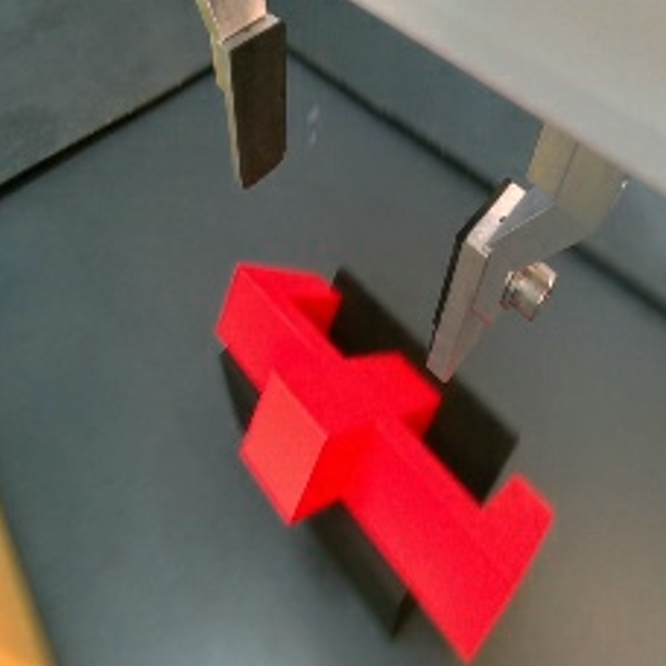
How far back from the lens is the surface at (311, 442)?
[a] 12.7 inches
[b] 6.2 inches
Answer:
b
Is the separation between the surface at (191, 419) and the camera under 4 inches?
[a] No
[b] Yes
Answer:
a
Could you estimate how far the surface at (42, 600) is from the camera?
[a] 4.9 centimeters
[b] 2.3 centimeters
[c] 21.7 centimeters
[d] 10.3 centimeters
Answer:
c
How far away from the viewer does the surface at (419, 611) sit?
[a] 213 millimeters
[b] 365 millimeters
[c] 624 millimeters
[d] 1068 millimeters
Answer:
a
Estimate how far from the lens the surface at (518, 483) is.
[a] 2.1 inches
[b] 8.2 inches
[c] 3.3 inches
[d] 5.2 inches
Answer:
b
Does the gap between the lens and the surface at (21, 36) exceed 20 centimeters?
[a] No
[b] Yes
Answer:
b
